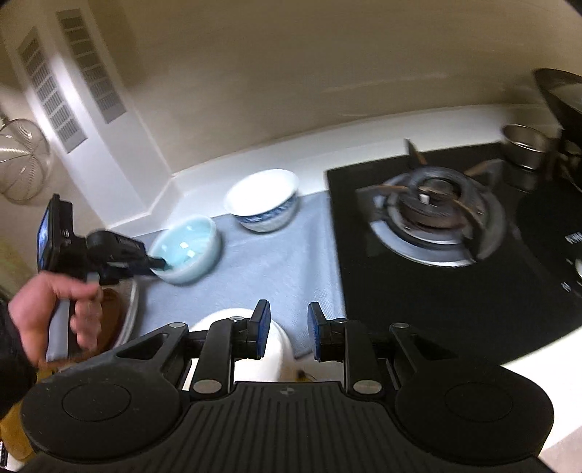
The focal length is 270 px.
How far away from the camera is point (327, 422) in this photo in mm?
46

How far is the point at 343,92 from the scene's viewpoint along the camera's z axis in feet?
1.517

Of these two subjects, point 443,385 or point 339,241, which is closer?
point 443,385

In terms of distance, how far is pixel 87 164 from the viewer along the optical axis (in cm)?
42.7

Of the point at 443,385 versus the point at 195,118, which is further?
the point at 195,118

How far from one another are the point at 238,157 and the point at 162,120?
0.195 metres

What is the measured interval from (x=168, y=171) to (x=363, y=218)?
472 millimetres

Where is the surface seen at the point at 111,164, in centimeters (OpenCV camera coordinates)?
(-34.0, -15.8, 43.3)

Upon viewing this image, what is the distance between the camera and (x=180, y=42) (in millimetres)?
390

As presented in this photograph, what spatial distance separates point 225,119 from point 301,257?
355mm

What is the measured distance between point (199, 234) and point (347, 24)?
1.498 feet

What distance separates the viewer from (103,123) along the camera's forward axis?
0.395 m

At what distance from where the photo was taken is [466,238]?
26.6 centimetres

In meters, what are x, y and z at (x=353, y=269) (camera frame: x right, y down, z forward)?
(0.078, 0.027, 0.313)

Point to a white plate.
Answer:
(270, 359)

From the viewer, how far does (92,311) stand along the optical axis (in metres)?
0.254

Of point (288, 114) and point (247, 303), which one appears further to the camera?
point (288, 114)

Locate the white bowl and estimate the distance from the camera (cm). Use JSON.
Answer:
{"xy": [262, 198], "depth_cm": 43.4}

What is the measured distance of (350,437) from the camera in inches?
1.63
